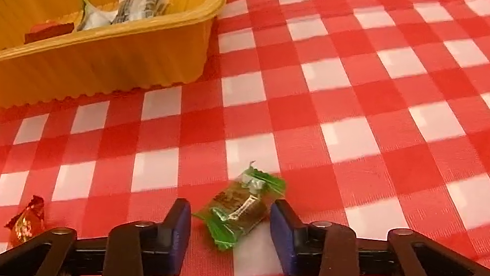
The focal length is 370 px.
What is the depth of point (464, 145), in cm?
17.6
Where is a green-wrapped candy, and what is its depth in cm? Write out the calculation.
Position in the image: (241, 207)
Endpoints: (209, 234), (277, 176)
Apparent size = sqrt((277 - 209)^2 + (234 - 176)^2) = 89 px
Physical size: about 4.1 cm
Distance from the camera = focal length * physical size / apparent size = 370 * 4.1 / 89 = 17.0 cm
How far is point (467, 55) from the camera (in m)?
0.224
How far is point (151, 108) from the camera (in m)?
0.247
